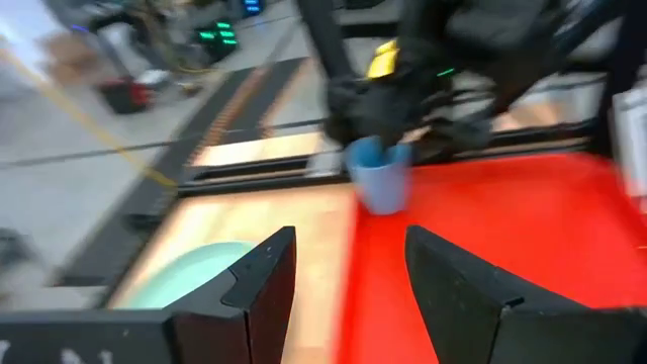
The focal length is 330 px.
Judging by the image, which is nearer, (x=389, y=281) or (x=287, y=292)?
(x=287, y=292)

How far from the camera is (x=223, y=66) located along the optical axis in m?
4.330

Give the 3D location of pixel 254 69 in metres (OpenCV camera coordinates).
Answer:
(-0.862, -1.386, 3.908)

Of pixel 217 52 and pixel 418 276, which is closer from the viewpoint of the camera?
pixel 418 276

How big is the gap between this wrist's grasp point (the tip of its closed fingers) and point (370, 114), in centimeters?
21.7

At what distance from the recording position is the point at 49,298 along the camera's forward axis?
5.935ft

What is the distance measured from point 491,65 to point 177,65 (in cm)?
508.2

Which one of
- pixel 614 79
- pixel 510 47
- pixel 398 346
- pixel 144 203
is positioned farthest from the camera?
pixel 144 203

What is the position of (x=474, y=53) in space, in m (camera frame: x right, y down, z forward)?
(0.115, -0.103, 0.253)

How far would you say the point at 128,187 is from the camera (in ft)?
8.290

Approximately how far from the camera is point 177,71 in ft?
14.887

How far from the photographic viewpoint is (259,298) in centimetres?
6.3

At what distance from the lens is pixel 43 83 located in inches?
198.94

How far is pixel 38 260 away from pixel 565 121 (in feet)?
9.267

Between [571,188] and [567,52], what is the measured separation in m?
0.180

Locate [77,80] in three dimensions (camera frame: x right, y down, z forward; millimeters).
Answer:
(-3976, -1673, 5171)

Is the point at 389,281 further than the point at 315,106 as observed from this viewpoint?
No

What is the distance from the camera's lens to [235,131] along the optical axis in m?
2.779

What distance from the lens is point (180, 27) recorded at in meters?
4.557

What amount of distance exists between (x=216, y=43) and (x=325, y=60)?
4.791 meters

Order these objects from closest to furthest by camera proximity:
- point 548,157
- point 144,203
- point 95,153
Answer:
point 548,157 → point 144,203 → point 95,153

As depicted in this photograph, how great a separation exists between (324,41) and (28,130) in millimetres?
5532

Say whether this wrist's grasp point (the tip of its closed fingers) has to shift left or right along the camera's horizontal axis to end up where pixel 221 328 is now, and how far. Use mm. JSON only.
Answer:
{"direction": "left", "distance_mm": 25}

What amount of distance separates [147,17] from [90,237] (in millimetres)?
3377

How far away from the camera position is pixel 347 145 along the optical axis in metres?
0.528

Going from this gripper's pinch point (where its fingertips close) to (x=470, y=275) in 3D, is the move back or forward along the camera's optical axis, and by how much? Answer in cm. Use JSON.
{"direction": "back", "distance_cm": 3.8}

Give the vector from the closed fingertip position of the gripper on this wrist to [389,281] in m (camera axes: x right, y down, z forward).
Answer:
(0.069, 0.101, 0.299)
